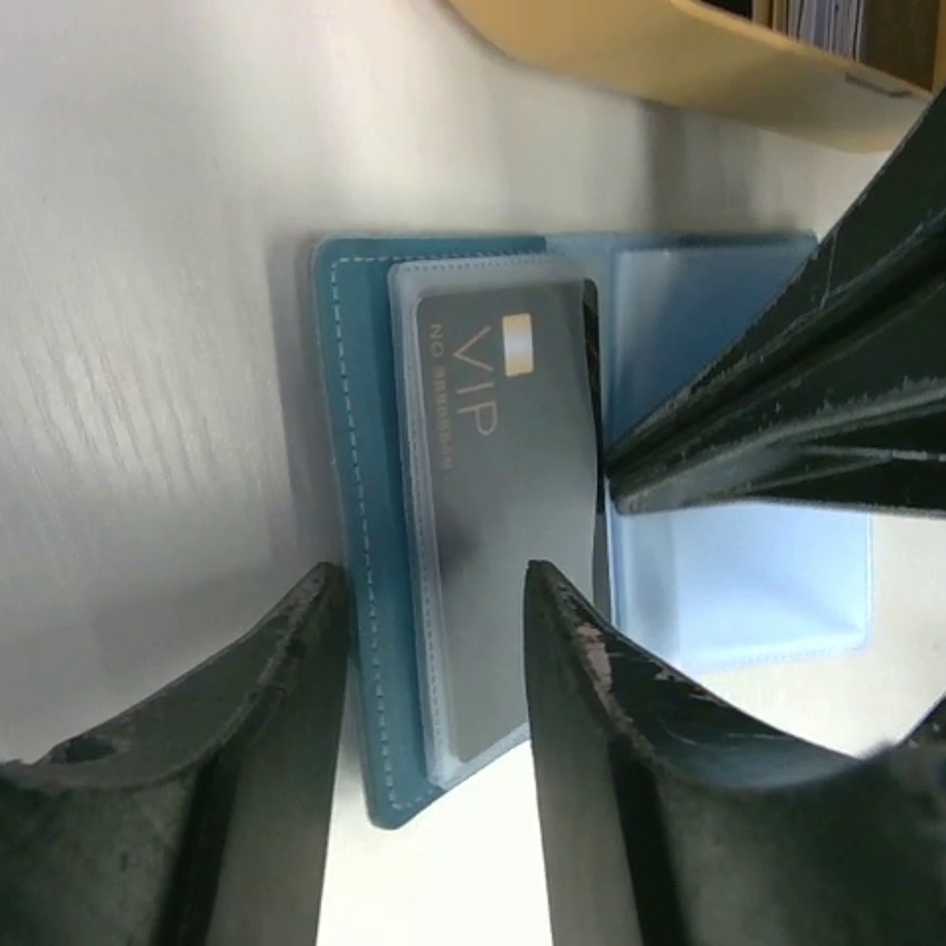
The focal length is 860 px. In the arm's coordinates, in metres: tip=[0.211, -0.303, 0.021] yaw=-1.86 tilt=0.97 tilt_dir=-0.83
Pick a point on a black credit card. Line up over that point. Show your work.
Black credit card: at (503, 336)
Where the gripper would land: (425, 580)
Error right in the picture ≈ 0.017 m
Error up in the picture ≈ 0.044 m
Picture right, in the arm's axes = (cos(yaw), sin(yaw)) = (cos(-1.86), sin(-1.86)) = (-0.285, -0.958)
Picture up, in the arm's axes = (-sin(yaw), cos(yaw)) = (0.958, -0.285)
Move = error right * picture right + error up * picture up = 0.017 * (-0.285, -0.958) + 0.044 * (0.958, -0.285) = (0.037, -0.029) m
Target = tip + move = (0.211, -0.303) + (0.037, -0.029) = (0.248, -0.332) m
Length of the move = sqrt(0.037^2 + (-0.029)^2) = 0.047 m
Lined up before the move (within 0.02 m)? 0.047 >= 0.02, so no
